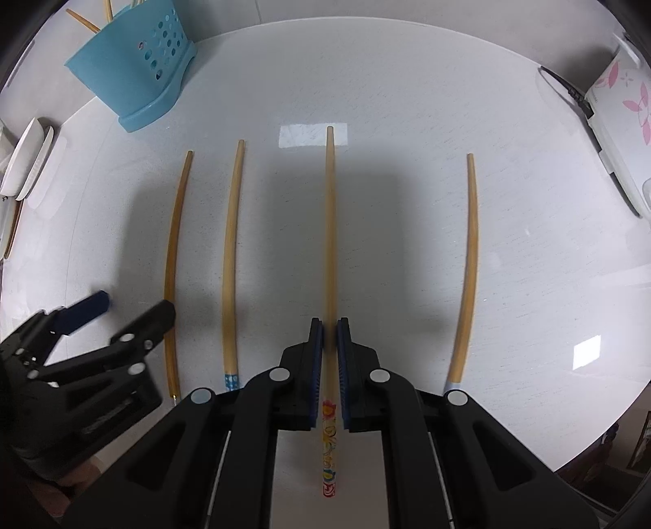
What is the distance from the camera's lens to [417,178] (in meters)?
0.156

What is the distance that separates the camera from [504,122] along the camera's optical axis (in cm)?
16.8

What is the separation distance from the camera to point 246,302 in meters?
0.143

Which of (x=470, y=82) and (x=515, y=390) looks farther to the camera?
(x=470, y=82)

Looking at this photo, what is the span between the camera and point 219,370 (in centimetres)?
13.6

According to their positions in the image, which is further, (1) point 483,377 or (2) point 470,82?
(2) point 470,82

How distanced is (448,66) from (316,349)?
0.963 ft

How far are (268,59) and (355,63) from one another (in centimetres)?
9.1

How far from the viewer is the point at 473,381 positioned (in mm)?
130

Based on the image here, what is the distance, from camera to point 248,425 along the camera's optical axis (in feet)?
0.171

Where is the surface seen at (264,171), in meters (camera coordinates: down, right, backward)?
(-0.065, -0.046, -0.160)

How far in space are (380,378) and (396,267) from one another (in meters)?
0.083

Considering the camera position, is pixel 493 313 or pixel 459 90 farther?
pixel 459 90

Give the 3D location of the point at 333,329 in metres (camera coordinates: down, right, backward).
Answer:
(0.035, 0.001, -0.136)

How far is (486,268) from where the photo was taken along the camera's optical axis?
0.144 meters

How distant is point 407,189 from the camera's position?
0.155m

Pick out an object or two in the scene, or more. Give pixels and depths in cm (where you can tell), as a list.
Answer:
- flower-patterned chopstick (330,227): 15.1 cm
- blue-banded chopstick (230,260): 14.7 cm
- holder (134,68)

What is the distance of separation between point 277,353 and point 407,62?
0.283 metres
